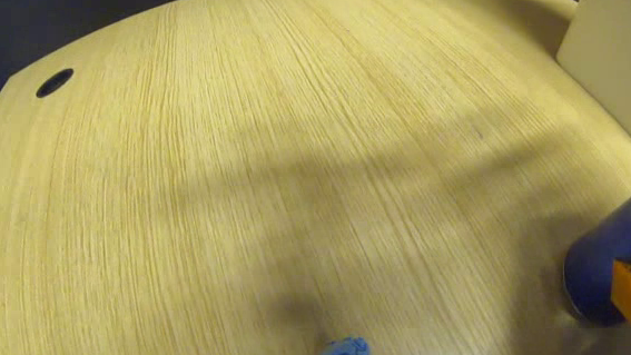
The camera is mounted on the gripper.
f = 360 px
camera depth of the spot at (321, 219): 19.7 cm
sensor-to-spot at (306, 70) distance: 27.2 cm
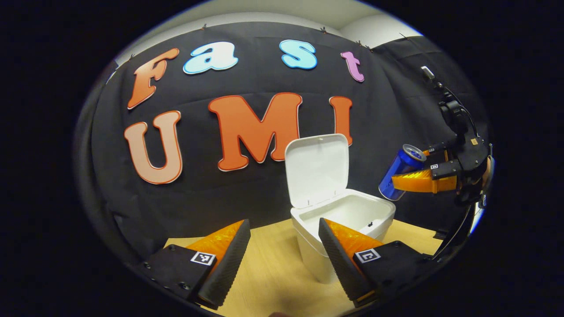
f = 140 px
camera depth of the spot at (235, 156): 50.4 cm
sensor-to-spot at (303, 118) distance: 56.8 cm
